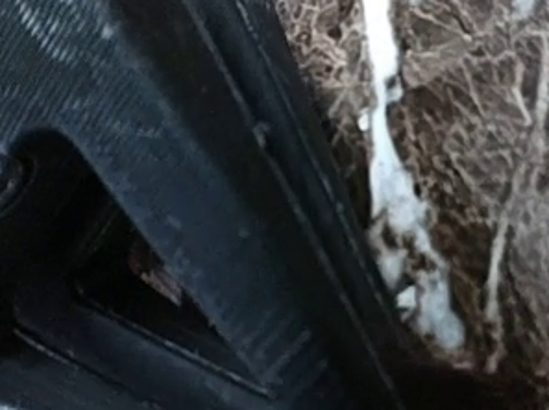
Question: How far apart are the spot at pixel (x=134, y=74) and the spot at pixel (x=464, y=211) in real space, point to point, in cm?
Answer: 5.8

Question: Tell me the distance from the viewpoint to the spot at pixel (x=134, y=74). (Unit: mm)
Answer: 53

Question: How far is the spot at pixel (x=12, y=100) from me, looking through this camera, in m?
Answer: 0.055

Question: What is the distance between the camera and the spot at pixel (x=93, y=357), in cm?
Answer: 7.2

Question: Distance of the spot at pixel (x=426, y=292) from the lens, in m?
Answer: 0.095

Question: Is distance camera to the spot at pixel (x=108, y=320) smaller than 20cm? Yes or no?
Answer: Yes

